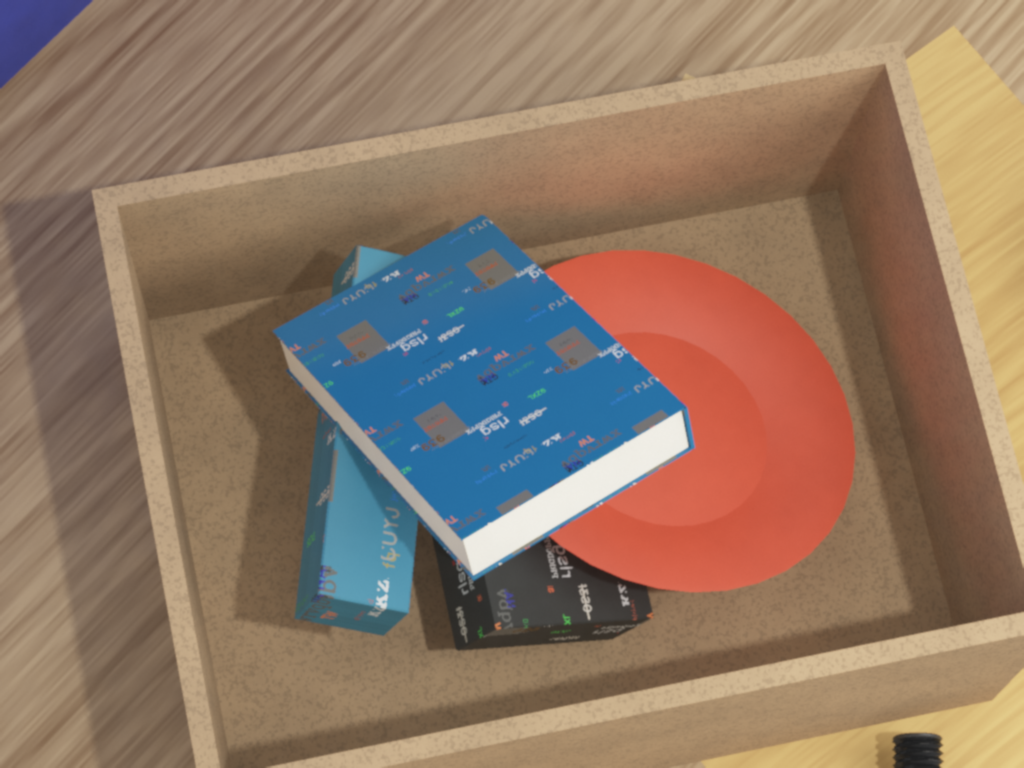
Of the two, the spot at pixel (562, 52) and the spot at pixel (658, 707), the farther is the spot at pixel (562, 52).
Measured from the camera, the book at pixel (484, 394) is 1.3 meters away.
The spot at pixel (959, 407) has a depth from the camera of 1.4 meters.
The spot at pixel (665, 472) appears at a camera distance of 1.4 meters.
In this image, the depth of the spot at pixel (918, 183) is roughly 1.4 meters.
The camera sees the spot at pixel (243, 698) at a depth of 1.5 meters.
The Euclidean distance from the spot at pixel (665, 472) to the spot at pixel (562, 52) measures 0.3 meters.
